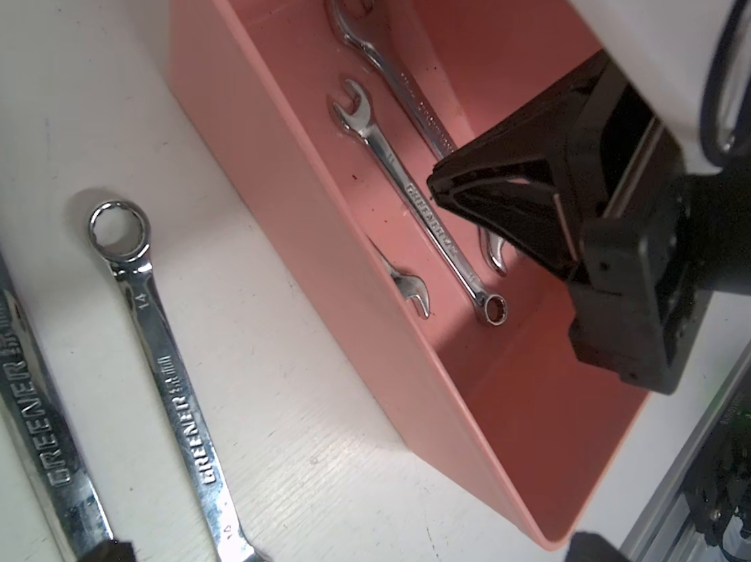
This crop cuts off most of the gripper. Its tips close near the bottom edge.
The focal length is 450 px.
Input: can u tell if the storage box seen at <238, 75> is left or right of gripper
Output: left
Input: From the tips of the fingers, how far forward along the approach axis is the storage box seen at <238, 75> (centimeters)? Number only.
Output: 8.3
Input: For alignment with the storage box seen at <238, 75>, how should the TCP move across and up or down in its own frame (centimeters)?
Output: 3.4 to the left and 8.4 up
